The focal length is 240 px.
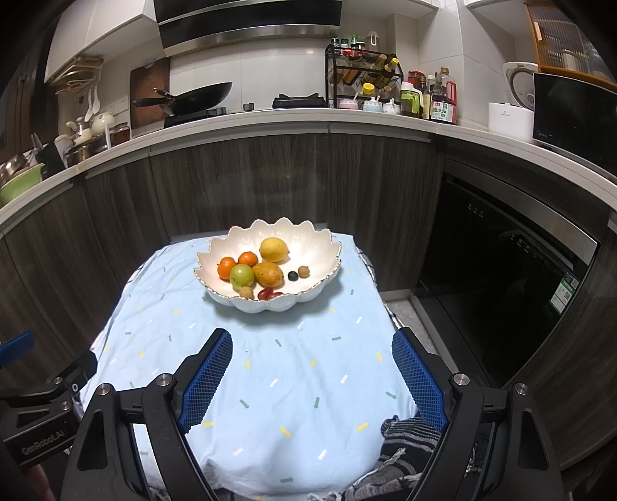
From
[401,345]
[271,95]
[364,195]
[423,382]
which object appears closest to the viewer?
[423,382]

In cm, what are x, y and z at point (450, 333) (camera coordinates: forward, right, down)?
(74.6, 51.2, 24.9)

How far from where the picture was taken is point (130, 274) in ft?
2.73

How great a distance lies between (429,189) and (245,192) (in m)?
0.65

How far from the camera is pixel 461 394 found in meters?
0.06

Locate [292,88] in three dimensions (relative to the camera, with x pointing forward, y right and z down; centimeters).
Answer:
(97.7, -9.7, -91.5)

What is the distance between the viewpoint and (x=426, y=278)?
903mm

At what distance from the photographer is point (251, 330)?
37.4cm

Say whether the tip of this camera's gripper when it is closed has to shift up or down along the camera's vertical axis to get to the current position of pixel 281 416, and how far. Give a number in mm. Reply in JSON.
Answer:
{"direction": "down", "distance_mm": 150}

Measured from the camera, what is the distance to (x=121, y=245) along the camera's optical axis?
0.75 metres

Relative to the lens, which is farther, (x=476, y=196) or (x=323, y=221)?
(x=323, y=221)

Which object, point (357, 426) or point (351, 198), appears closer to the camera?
point (357, 426)

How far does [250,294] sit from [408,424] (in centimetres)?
32.8

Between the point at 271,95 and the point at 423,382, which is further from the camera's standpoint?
the point at 271,95

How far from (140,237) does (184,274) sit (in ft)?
1.55

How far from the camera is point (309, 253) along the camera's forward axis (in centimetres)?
53.2

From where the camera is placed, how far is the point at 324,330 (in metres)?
0.37

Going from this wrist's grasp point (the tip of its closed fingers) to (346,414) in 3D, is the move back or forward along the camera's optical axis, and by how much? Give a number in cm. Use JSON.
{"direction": "forward", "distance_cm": 12.1}

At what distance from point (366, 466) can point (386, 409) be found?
8.1cm

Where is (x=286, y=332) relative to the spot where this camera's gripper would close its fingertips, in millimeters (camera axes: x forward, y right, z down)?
(243, -41, 70)

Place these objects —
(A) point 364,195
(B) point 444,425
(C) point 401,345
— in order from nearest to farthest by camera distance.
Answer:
(B) point 444,425, (C) point 401,345, (A) point 364,195

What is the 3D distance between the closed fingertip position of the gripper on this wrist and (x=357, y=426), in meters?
0.20

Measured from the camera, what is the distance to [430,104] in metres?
0.74

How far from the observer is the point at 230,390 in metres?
0.28

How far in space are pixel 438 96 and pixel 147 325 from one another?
1115 millimetres

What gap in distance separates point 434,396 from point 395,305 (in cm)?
108.9

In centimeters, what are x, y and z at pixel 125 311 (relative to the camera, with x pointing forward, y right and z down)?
(38.1, -39.1, 9.6)
